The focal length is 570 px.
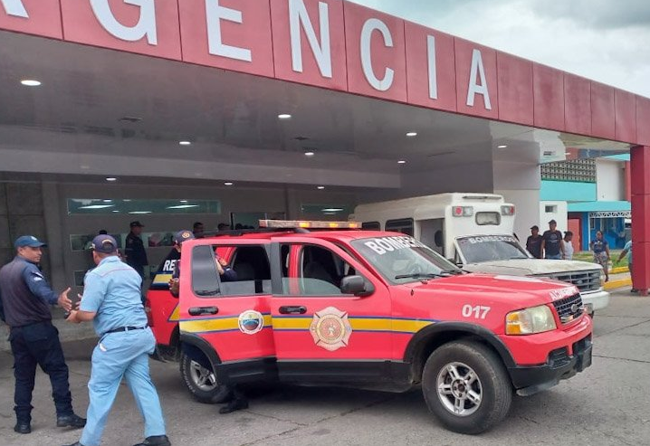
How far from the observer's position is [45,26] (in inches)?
205

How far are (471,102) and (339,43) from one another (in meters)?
2.89

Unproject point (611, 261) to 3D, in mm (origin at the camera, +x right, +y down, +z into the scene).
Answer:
(11251, 1529, 22281)

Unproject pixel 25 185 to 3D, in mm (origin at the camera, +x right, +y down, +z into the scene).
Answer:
(-6871, -852, 13031)

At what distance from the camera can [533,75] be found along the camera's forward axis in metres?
10.5

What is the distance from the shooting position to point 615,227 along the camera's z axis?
49.1 meters

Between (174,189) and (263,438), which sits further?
(174,189)

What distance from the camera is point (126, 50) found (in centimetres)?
570

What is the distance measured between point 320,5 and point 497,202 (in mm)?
5660

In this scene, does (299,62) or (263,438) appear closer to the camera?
(263,438)

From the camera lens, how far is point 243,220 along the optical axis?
16.9 meters

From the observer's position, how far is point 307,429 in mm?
5168

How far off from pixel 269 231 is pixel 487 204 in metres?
5.62

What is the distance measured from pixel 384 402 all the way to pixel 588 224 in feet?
142

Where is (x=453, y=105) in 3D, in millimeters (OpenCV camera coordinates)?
(2032, -1867, 9000)

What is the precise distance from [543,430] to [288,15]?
5.29m

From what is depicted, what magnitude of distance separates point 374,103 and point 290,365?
15.9 ft

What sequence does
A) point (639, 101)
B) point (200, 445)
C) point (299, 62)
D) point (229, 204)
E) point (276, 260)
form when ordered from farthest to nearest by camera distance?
point (229, 204) → point (639, 101) → point (299, 62) → point (276, 260) → point (200, 445)

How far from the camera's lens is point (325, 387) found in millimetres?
6492

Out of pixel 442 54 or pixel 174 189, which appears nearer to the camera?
pixel 442 54

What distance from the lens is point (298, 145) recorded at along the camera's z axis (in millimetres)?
13242

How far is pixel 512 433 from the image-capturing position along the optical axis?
188 inches

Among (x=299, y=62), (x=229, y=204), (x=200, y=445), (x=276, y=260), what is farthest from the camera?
(x=229, y=204)
